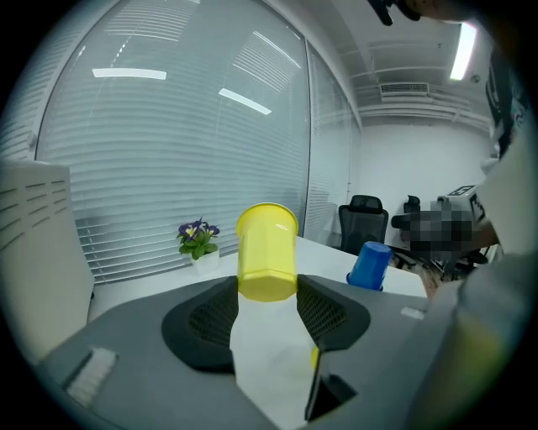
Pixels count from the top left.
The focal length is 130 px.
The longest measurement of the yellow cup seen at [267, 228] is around 9 centimeters.
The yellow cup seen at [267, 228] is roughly 5 centimeters across.
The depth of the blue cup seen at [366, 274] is 17 centimeters.
